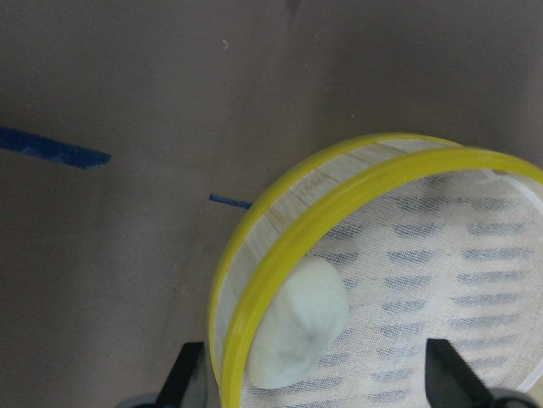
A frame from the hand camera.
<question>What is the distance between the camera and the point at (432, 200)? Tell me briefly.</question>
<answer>About 22.9 centimeters from the camera.</answer>
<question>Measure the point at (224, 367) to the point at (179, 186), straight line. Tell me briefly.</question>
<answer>9.2 centimeters</answer>
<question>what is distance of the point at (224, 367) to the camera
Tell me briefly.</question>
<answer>The camera is 18.4 centimeters from the point at (224, 367).</answer>
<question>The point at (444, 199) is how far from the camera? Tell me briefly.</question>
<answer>Approximately 23.0 centimeters.</answer>
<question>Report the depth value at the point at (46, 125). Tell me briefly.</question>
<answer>The camera is 19.8 centimeters from the point at (46, 125).</answer>
